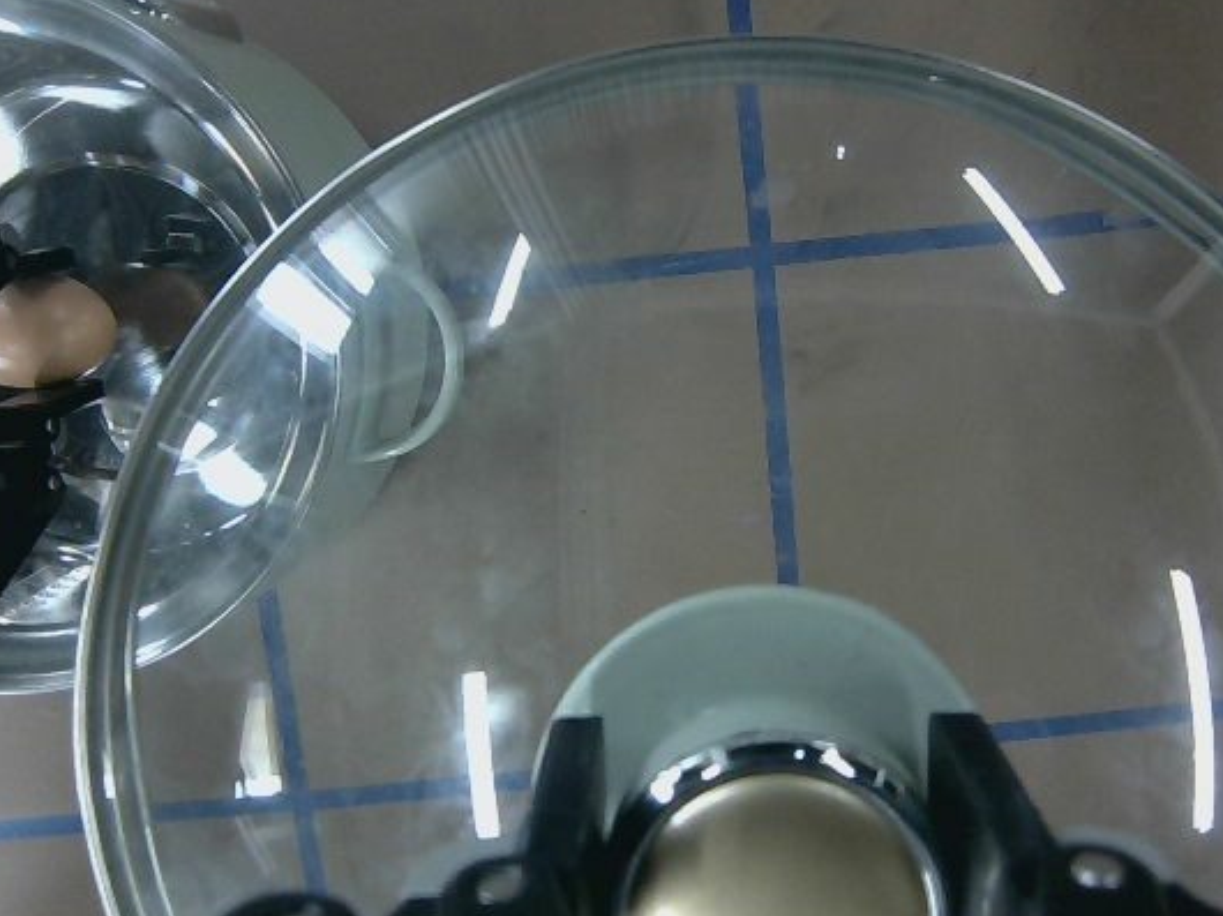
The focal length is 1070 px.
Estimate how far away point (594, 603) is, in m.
0.494
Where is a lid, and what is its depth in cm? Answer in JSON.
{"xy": [866, 324], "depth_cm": 47.7}
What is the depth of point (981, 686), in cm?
50.2
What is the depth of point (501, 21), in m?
0.456
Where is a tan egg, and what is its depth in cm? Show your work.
Position in the image: (44, 333)
Edge pixels: (29, 279), (50, 383)
Span in the image = √((50 - 29)² + (383 - 279)²) = 106 px
Real span ≈ 3.5 cm
Distance from the camera = focal length · real span / span in the image = 1070 · 3.5 / 106 = 35.3 cm
